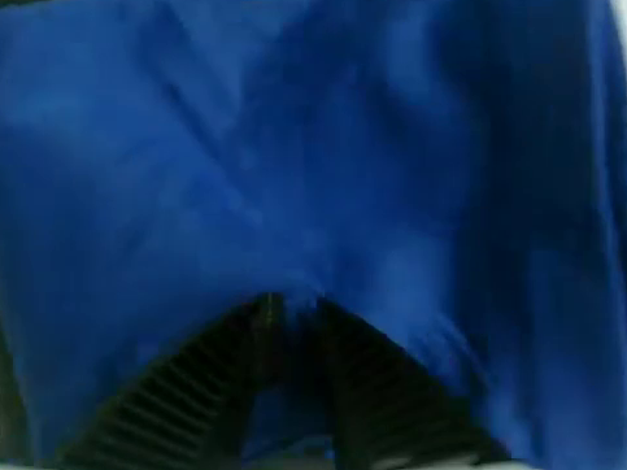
**Question:** In this picture, how far from the camera is the black shirt @ (3, 399)?
**Answer:** approx. 0.180 meters

**Question:** In this picture, how far from the camera is the blue shirt @ (278, 139)?
**Answer:** approx. 0.176 meters

**Question:** In this picture, how far from the camera is point (521, 82)?
**Answer:** approx. 0.166 meters

**Question:** In this picture, how far from the camera is point (579, 336)?
**Answer:** approx. 0.166 meters

**Question:** In this picture, how far from the camera is point (217, 308)?
**Answer:** approx. 0.148 meters

